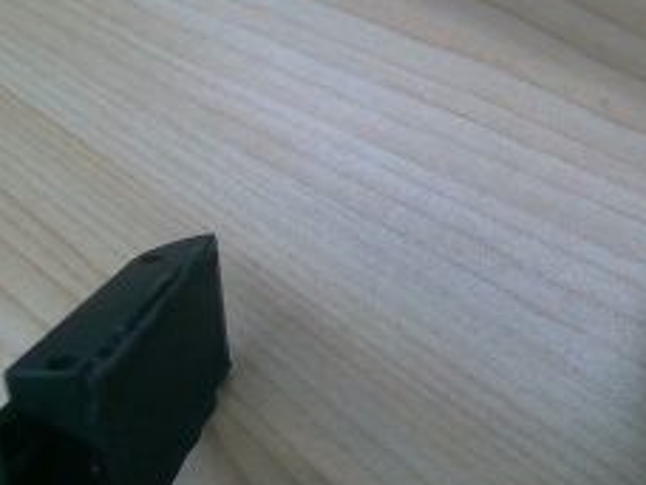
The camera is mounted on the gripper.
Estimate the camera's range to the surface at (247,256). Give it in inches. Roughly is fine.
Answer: 5 inches.
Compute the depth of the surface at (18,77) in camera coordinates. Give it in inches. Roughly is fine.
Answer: 6 inches.
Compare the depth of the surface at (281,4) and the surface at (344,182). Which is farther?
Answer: The surface at (281,4).
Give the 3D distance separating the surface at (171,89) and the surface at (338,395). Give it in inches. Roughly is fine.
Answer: 3 inches.
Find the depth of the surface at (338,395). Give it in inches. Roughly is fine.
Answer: 4 inches.
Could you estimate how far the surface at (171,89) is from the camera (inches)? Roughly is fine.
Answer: 5 inches.
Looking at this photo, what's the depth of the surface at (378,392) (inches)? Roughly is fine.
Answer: 4 inches.
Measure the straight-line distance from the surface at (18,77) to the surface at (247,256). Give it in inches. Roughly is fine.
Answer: 3 inches.
